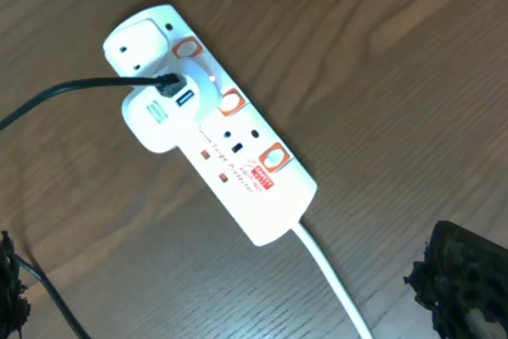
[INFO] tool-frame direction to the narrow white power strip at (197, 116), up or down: down
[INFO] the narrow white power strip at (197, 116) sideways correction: left 0.007 m
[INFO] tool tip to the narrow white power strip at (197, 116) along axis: 0.197 m
